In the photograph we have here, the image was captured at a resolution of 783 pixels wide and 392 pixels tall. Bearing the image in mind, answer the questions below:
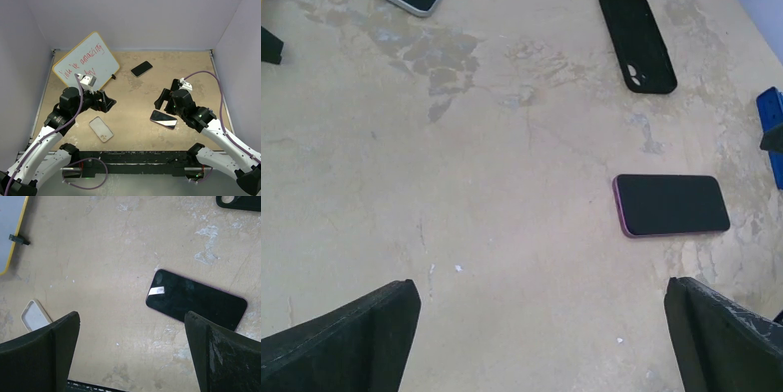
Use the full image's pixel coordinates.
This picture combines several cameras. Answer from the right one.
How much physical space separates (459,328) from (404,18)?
0.304 metres

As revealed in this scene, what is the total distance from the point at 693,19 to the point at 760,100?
0.154 metres

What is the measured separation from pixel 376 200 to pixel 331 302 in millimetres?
87

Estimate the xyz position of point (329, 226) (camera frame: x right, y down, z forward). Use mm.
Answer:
(-148, 24, 348)

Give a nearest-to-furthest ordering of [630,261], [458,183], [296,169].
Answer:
[296,169]
[458,183]
[630,261]

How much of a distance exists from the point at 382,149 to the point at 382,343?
0.285 meters

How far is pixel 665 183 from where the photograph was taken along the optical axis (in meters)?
0.474

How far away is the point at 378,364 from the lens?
122 millimetres

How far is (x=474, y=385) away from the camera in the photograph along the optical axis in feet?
1.105

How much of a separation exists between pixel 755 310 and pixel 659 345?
0.474ft

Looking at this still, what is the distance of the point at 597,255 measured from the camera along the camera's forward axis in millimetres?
416

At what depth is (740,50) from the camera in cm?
63.3

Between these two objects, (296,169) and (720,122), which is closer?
(296,169)

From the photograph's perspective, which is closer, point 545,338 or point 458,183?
point 545,338

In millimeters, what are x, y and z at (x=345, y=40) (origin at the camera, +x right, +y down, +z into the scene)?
(-159, -141, 413)

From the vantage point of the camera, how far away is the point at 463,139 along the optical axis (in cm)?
41.5

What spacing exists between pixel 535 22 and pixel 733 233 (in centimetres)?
34.1

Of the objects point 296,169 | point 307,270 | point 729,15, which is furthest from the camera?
point 729,15

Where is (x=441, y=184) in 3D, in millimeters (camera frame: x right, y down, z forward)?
(-71, -10, 391)

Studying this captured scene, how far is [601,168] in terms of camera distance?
1.505 ft

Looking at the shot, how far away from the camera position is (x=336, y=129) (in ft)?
1.242

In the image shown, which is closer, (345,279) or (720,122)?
(345,279)

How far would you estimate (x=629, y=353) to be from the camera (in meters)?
0.389
